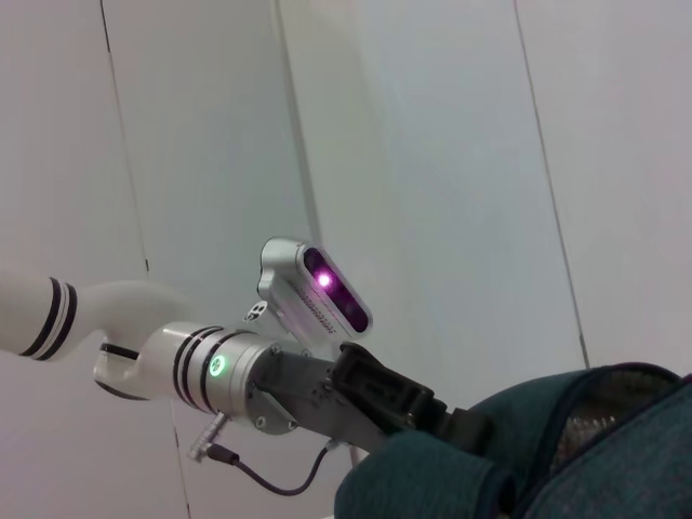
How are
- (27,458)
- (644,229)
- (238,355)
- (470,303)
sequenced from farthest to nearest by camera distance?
(27,458) → (470,303) → (644,229) → (238,355)

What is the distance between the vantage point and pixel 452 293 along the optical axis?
34.89 inches

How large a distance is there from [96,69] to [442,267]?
2.805 feet

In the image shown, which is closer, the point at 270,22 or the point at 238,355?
the point at 238,355

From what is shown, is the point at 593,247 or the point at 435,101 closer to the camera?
the point at 593,247

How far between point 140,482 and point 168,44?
878 millimetres

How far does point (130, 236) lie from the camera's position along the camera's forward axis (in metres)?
1.302

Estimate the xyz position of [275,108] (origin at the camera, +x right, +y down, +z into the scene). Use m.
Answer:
(-0.168, -0.328, 1.407)

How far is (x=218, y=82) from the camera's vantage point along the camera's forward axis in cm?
138.3

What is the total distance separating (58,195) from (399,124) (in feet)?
2.335

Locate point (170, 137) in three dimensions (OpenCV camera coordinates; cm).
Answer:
(-37.4, -25.3, 134.4)

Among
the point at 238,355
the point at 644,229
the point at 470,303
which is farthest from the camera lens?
the point at 470,303

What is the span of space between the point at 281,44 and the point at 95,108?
1.325ft

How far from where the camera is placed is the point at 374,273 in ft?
3.681

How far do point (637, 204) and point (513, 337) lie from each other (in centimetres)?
24.9

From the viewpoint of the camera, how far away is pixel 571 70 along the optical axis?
2.028 ft

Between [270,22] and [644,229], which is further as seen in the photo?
[270,22]

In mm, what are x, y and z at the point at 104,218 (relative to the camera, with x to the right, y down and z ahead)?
(-488, -83, 1291)

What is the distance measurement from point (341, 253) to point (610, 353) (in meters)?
0.692

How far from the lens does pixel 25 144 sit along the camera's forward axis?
1.260 metres

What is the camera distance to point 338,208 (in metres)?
1.233

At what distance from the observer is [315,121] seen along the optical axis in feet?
4.201

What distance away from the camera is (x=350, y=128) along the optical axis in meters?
1.123
